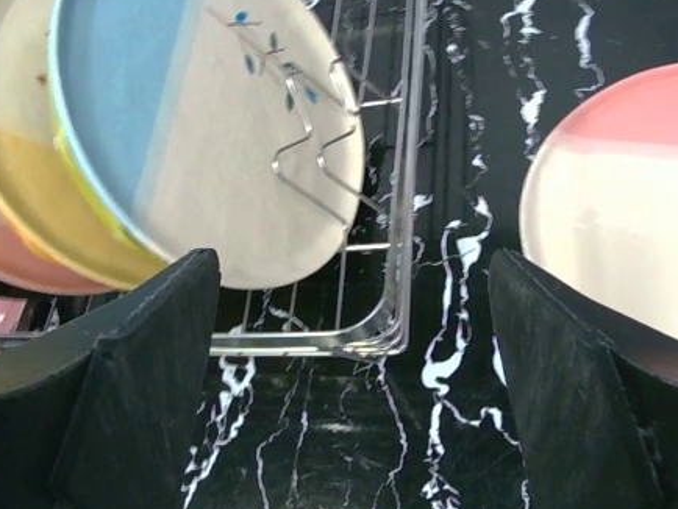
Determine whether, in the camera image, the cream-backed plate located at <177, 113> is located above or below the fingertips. Above.
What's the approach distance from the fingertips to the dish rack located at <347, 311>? Approximately 102 mm.
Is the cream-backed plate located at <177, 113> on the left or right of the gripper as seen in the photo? Left.
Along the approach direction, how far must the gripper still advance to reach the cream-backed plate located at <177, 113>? Approximately 144 mm.
